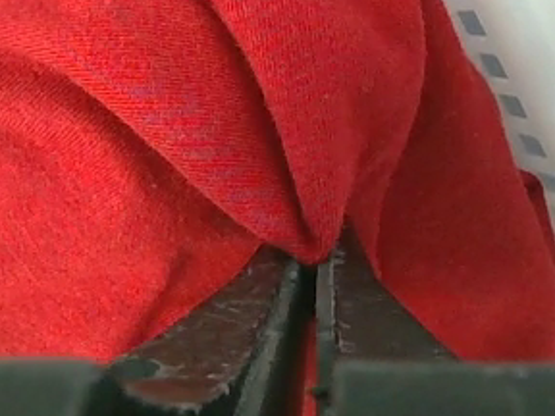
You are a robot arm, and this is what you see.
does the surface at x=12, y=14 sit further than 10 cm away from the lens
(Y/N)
Y
